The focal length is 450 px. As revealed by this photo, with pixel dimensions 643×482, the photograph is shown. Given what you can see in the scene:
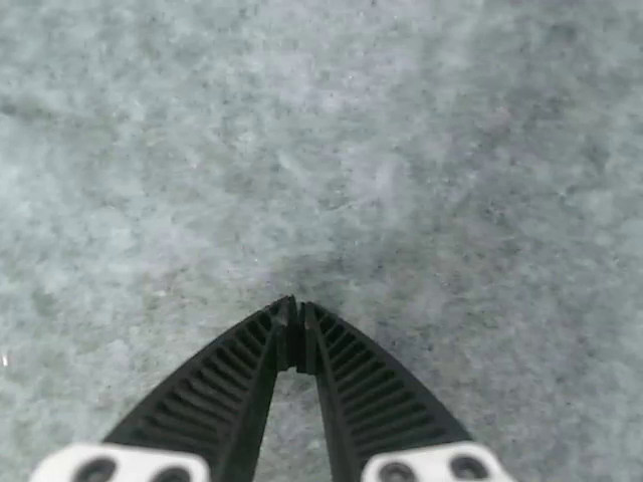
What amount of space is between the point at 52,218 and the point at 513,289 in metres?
0.127

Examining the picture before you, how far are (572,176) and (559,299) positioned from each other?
3.3 cm

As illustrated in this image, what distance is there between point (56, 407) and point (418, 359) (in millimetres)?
102

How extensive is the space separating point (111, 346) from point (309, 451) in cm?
6.3

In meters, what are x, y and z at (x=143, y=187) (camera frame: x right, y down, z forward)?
(-0.052, -0.015, 0.125)

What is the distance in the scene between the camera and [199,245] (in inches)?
4.92

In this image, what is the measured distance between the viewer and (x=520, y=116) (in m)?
0.121

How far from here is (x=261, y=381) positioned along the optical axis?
100 mm

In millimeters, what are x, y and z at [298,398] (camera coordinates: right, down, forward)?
(-9, 44, 126)

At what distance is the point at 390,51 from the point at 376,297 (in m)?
0.067

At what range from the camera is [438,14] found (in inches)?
4.78

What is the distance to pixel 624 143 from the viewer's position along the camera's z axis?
12.1 centimetres

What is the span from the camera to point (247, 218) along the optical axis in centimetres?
12.4

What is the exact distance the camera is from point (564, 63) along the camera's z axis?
0.396ft

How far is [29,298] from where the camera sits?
0.126 metres

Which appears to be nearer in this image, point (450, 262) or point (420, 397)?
point (420, 397)

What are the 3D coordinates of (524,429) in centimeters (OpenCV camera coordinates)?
(5.3, 5.1, 12.4)

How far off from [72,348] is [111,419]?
0.074ft

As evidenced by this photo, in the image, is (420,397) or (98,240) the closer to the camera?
(420,397)

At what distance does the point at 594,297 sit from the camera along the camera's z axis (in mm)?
122
